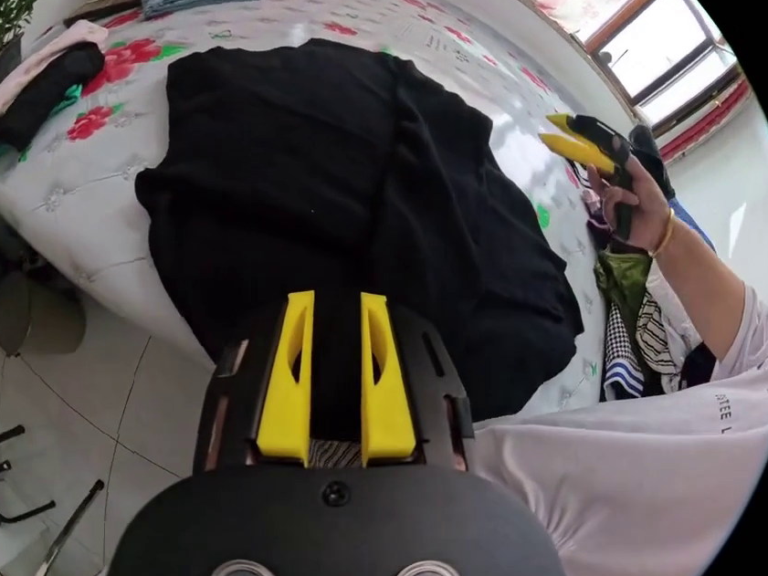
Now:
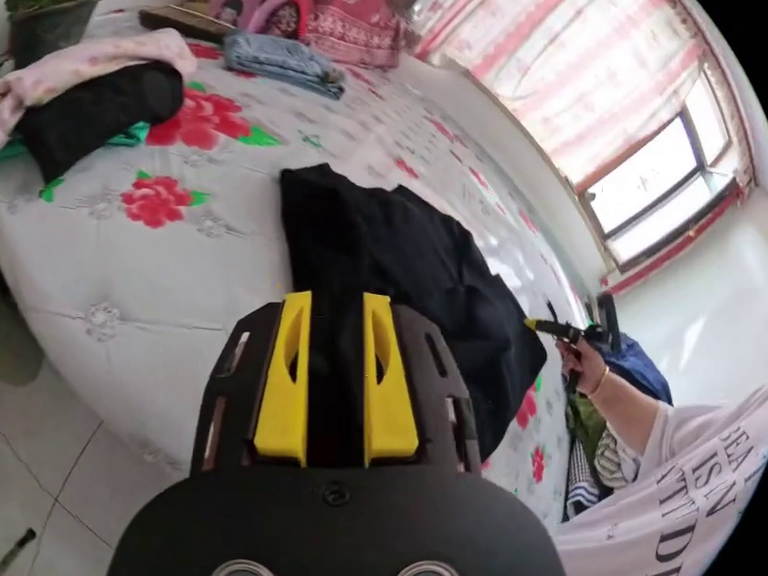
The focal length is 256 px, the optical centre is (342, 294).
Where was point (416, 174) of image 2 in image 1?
[355, 32]
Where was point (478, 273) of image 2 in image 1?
[427, 94]
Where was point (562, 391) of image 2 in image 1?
[587, 242]
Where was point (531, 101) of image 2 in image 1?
out of view
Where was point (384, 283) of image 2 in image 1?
[274, 105]
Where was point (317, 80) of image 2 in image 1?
out of view
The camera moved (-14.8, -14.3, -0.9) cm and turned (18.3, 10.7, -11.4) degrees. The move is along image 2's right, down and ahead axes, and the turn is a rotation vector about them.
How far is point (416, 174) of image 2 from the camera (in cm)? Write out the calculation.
In image 1: (355, 32)
Lens distortion: too large to triangulate
Depth: about 59.1 cm
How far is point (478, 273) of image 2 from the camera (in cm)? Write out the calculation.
In image 1: (427, 94)
Lens distortion: too large to triangulate
Depth: about 46.5 cm
